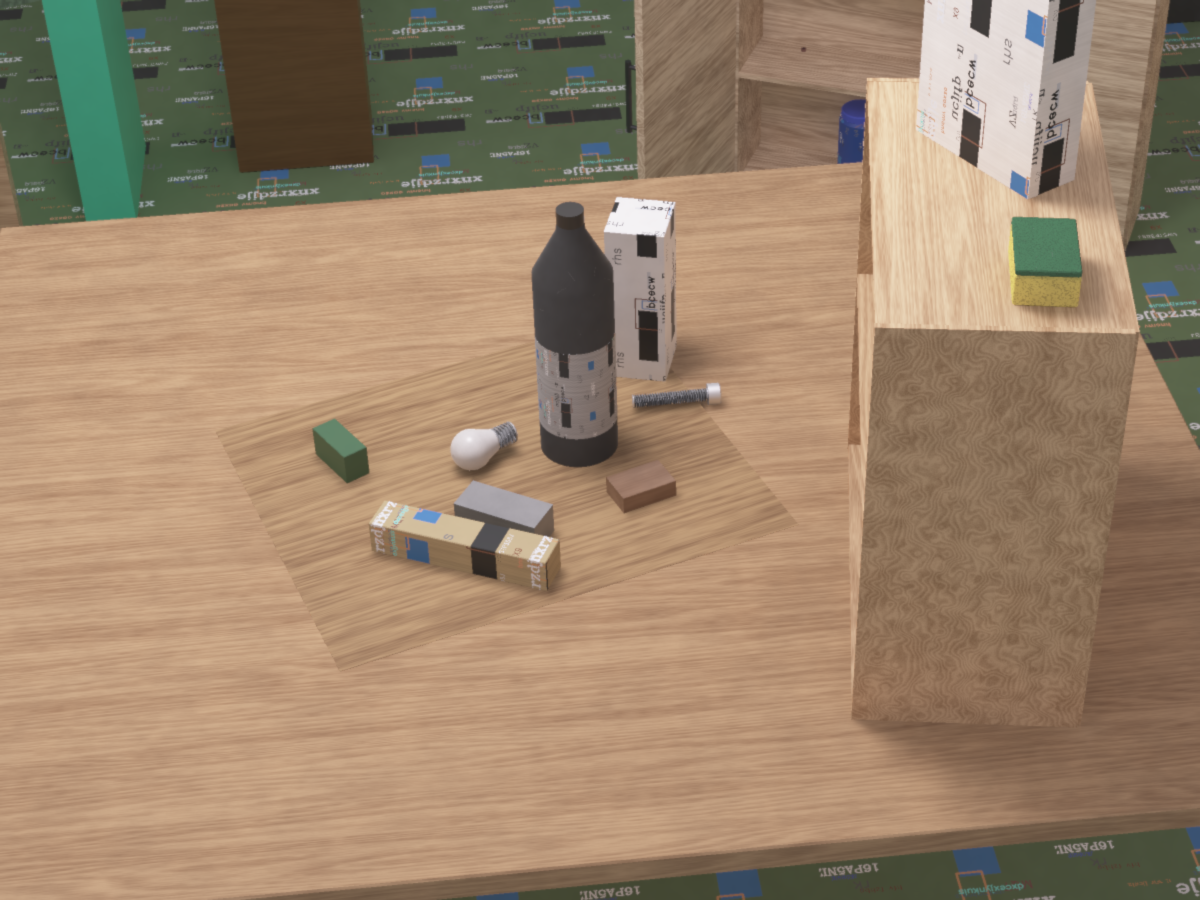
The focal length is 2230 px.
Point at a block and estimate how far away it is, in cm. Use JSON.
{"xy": [505, 509], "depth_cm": 237.7}
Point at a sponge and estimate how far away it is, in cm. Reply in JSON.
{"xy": [1044, 262], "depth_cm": 188.6}
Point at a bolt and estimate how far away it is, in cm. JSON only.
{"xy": [680, 396], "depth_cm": 256.0}
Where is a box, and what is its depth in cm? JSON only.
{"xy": [643, 286], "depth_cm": 253.3}
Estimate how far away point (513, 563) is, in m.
2.320
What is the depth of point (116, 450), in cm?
253.7
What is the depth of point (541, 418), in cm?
248.0
